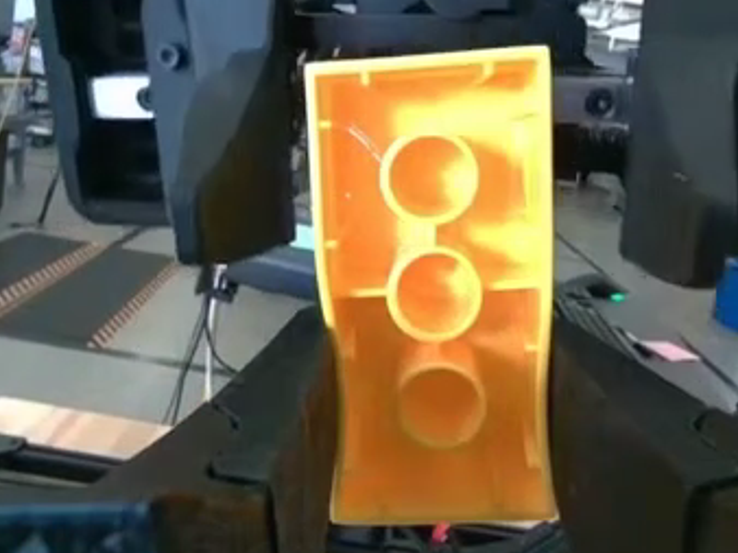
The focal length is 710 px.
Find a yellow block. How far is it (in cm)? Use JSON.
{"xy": [433, 289], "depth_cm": 9.5}
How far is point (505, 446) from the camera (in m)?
0.099
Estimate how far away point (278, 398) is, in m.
0.076
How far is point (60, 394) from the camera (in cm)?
247.4
